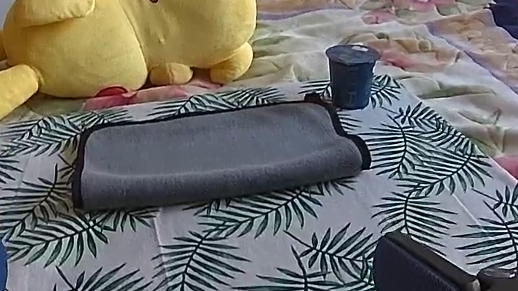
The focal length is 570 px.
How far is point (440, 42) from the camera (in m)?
0.896
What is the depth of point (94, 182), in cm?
51.9
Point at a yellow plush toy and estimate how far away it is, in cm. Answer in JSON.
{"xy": [128, 27], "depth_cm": 80.0}
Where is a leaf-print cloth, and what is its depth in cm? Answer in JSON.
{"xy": [188, 287], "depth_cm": 41.9}
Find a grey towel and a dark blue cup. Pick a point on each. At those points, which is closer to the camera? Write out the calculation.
Grey towel: at (215, 152), depth: about 58.4 cm
Dark blue cup: at (350, 77), depth: about 66.3 cm
Depths: 58.4 < 66.3
Closer to the camera: grey towel
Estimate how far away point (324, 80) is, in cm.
75.9
